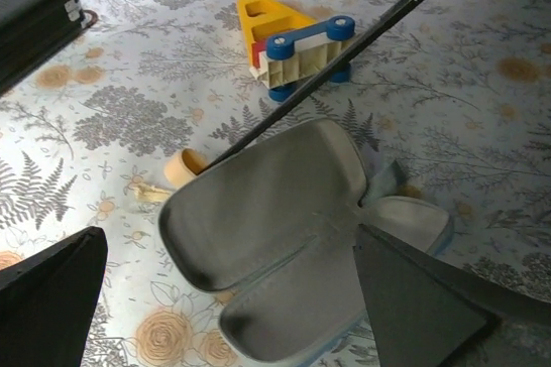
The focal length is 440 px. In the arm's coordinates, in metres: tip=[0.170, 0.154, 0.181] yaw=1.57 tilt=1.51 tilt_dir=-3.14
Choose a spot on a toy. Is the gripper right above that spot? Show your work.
Toy: pixel (294, 41)
Going straight down, the gripper lands at: (250, 360)
Gap right in the picture ≈ 0.049 m
Gap up in the picture ≈ 0.267 m
Picture right, in the arm's axes = (cos(yaw), sin(yaw)) = (cos(1.57), sin(1.57)) = (0.001, 1.000)
Picture up, in the arm's axes = (-sin(yaw), cos(yaw)) = (-1.000, 0.001)
Move = gap right · picture right + gap up · picture up = 0.049 · (0.001, 1.000) + 0.267 · (-1.000, 0.001) = (-0.267, 0.049) m
Target = tip + move = (0.170, 0.154) + (-0.267, 0.049) = (-0.097, 0.203) m
Distance to move = √((-0.267)² + 0.049²) = 0.271 m
Lined up (within 0.02 m)? 0.271 ≥ 0.02, so no
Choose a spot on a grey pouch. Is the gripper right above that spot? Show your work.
Grey pouch: pixel (285, 228)
Going straight down, the gripper lands at: (250, 360)
Gap right in the picture ≈ 0.029 m
Gap up in the picture ≈ 0.100 m
Picture right, in the arm's axes = (cos(yaw), sin(yaw)) = (cos(1.57), sin(1.57)) = (0.001, 1.000)
Picture up, in the arm's axes = (-sin(yaw), cos(yaw)) = (-1.000, 0.001)
Move = gap right · picture right + gap up · picture up = 0.029 · (0.001, 1.000) + 0.100 · (-1.000, 0.001) = (-0.100, 0.029) m
Target = tip + move = (0.170, 0.154) + (-0.100, 0.029) = (0.070, 0.183) m
Distance to move = √((-0.100)² + 0.029²) = 0.104 m
Lined up (within 0.02 m)? 0.104 ≥ 0.02, so no
